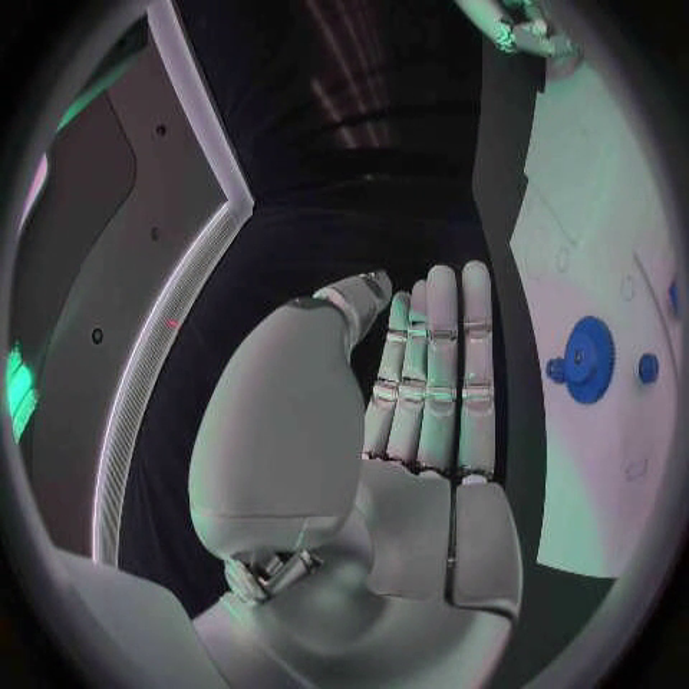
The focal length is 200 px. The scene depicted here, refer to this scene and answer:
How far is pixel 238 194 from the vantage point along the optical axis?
3.886ft

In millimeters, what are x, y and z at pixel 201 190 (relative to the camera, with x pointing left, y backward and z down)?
(1018, -962, -866)

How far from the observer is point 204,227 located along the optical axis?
1086 mm

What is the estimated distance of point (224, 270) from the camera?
110.8 centimetres

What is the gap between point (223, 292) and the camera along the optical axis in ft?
3.376

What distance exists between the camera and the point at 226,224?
117.8 cm

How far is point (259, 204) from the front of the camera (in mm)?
1317

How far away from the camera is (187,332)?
101.8 cm

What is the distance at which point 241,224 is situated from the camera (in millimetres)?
1281

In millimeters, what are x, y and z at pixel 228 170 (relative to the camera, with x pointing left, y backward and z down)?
(873, -1052, -1033)

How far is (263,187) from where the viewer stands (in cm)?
121.1

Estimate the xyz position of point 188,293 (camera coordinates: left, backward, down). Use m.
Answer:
(1.112, -1.074, -0.286)

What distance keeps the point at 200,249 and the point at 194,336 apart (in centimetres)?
52.0
